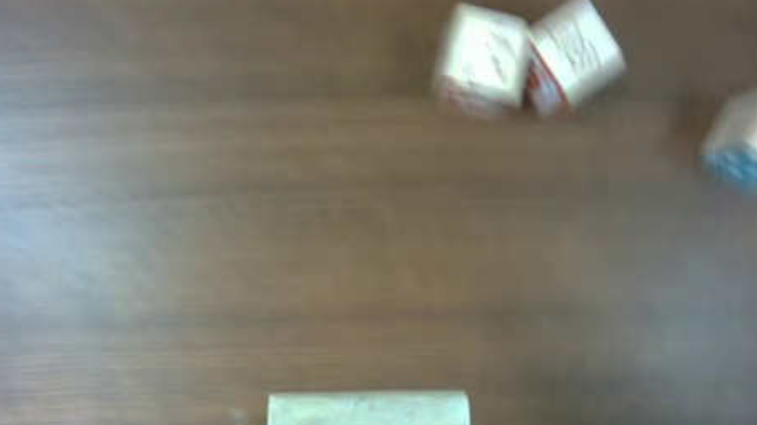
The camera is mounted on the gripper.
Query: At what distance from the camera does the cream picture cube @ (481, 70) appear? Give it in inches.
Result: Roughly 8.6 inches from the viewpoint.
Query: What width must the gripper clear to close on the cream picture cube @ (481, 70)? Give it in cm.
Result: I'd say 3.6 centimeters.
